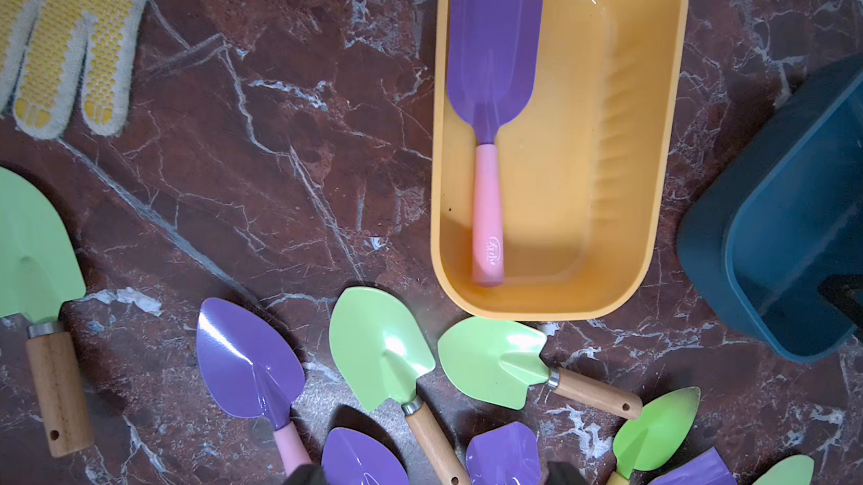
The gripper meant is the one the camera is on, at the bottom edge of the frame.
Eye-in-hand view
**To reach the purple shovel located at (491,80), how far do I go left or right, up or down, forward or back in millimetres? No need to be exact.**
Right: 44 mm / up: 96 mm / forward: 236 mm

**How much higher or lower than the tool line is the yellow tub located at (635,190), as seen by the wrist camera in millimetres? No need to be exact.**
Up: 27 mm

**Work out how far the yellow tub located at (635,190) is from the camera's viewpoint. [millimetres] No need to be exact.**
267 mm

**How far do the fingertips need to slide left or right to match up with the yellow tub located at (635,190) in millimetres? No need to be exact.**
Right: 154 mm

